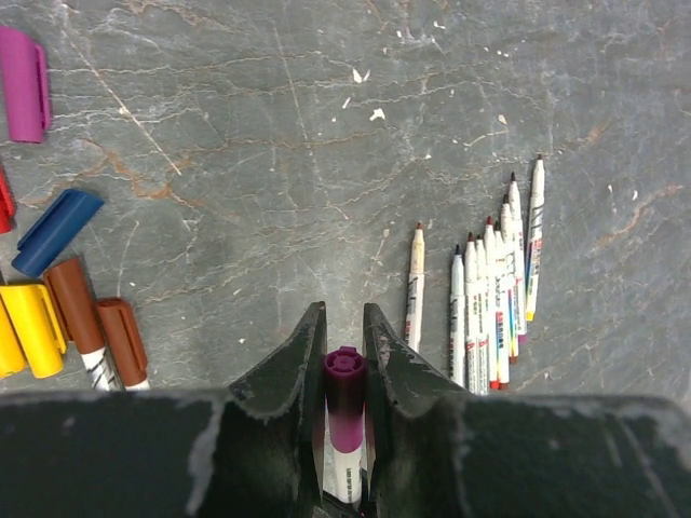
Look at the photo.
Query: camera-to-point x=349, y=193 minus camera-to-point x=157, y=236?
Result: About 0.051 metres
Query: How far off is point x=129, y=273 from point x=349, y=193?
Result: About 0.126 metres
Query: Which is closer to where the photo was taken from, point x=481, y=117 or point x=59, y=119?
Result: Point x=59, y=119
Query: Tell me the distance between point x=59, y=119 and point x=481, y=117.
Result: About 0.252 metres
Query: Would you say point x=626, y=119 lies more than 0.23 metres from where the camera is? Reply YES or NO.
Result: YES
